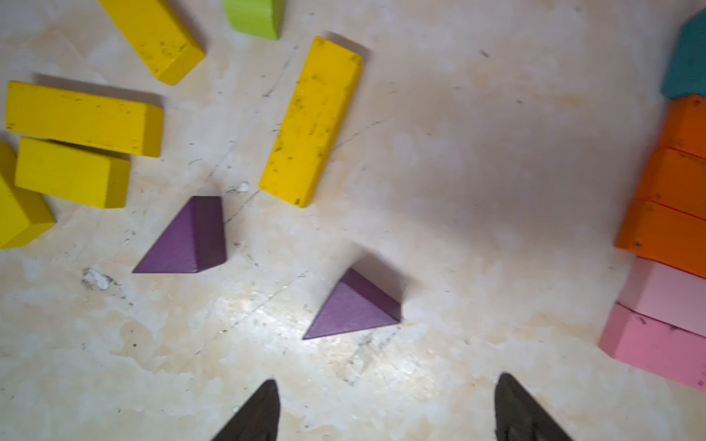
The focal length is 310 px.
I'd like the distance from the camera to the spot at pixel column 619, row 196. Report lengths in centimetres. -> 17.8 centimetres.
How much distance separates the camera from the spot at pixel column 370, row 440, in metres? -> 0.202 metres.
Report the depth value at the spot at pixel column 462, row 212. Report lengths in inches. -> 7.5 inches.
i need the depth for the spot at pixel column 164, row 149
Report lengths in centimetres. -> 21.4 centimetres.
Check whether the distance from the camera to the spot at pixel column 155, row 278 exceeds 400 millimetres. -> No.
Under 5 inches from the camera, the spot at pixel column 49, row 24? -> No.
